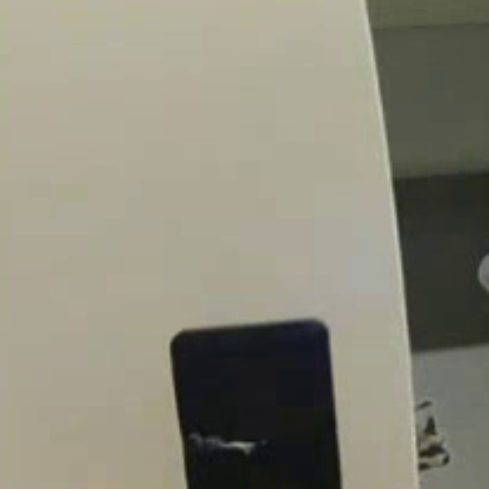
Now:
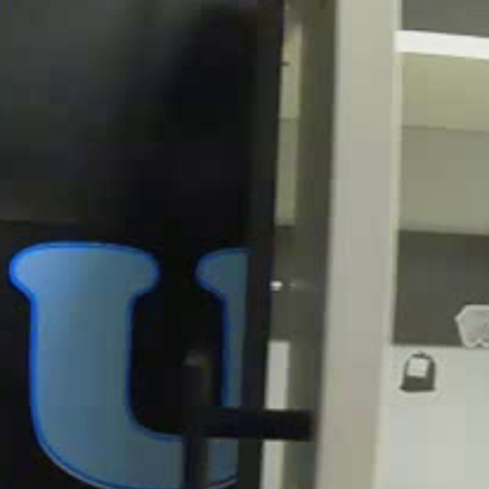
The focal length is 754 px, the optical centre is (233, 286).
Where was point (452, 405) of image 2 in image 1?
hidden
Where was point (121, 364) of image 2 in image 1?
out of view
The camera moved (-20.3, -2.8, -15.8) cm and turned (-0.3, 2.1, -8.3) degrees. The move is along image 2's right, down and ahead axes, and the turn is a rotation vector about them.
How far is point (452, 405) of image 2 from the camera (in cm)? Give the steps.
Same point in image 1: hidden, so can't triangulate
Estimated depth ≈ 65.6 cm
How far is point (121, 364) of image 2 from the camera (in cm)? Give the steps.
Same point in image 1: out of view, so can't triangulate
Estimated depth ≈ 75.0 cm
